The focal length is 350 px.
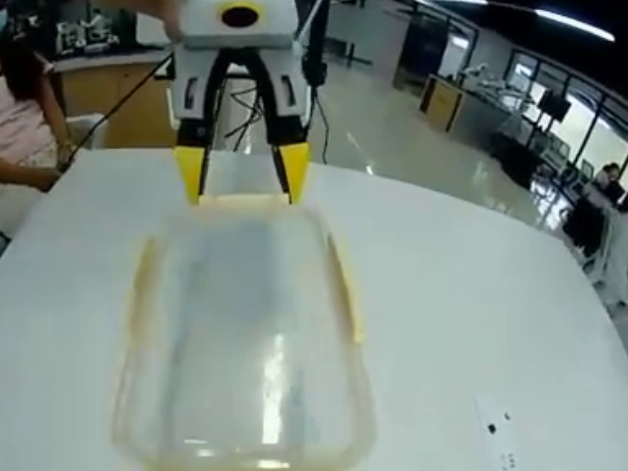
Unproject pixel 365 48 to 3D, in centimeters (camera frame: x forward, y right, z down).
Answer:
(574.7, 111.7, -353.1)

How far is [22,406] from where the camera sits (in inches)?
7.10

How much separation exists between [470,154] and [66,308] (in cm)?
479.6

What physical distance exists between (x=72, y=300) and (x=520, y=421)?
0.519 meters

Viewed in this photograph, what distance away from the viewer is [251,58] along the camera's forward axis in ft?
0.776

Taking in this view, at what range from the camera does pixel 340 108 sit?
4.000 metres

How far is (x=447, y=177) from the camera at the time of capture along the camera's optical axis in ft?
10.554

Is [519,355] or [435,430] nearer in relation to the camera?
[435,430]

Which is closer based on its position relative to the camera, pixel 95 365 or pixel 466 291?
pixel 95 365

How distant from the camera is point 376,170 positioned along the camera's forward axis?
277.6cm

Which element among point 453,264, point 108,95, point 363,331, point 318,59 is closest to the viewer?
point 363,331

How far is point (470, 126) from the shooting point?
14.547 feet

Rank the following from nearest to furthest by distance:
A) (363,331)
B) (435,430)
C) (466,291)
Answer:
(435,430) → (363,331) → (466,291)

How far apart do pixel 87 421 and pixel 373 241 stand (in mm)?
411

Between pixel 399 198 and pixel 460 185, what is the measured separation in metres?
2.880

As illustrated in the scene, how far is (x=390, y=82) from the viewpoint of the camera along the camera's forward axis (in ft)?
19.579

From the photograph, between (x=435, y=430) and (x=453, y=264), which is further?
(x=453, y=264)

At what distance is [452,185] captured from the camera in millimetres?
3088

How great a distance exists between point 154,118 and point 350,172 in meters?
1.443

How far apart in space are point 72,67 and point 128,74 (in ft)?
1.099

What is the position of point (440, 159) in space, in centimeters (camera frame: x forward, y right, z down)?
(358.8, 141.0, -88.3)

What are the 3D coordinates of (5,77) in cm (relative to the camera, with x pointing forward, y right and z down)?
(63.0, -82.2, -54.6)

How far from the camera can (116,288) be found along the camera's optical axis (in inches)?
12.07
